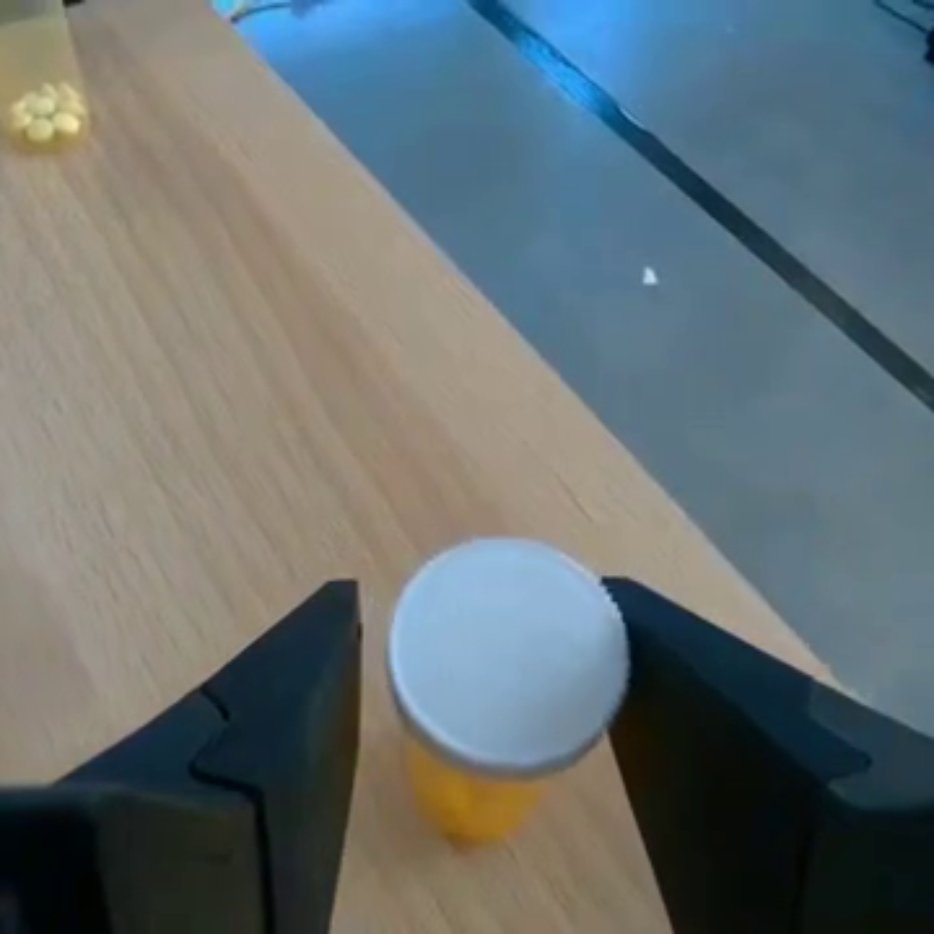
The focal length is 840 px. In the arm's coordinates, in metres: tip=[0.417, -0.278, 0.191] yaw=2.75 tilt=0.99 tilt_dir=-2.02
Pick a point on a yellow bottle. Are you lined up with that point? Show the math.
Yellow bottle: at (504, 681)
Spot straight below the gripper: (492, 609)
Offset right in the image ≈ -0.001 m
Offset up in the image ≈ -0.016 m
Image right, in the arm's axes = (cos(yaw), sin(yaw)) = (cos(2.75), sin(2.75)) = (-0.924, 0.382)
Image up, in the arm's axes = (-sin(yaw), cos(yaw)) = (-0.382, -0.924)
Move = offset right * image right + offset up * image up = -0.001 * (-0.924, 0.382) + (-0.016) * (-0.382, -0.924) = (0.007, 0.014) m
New position = tip + move = (0.417, -0.278) + (0.007, 0.014) = (0.424, -0.264) m
Distance to move = sqrt(0.007^2 + 0.014^2) = 0.016 m
Lined up (within 0.02 m)? 0.016 < 0.02, so yes
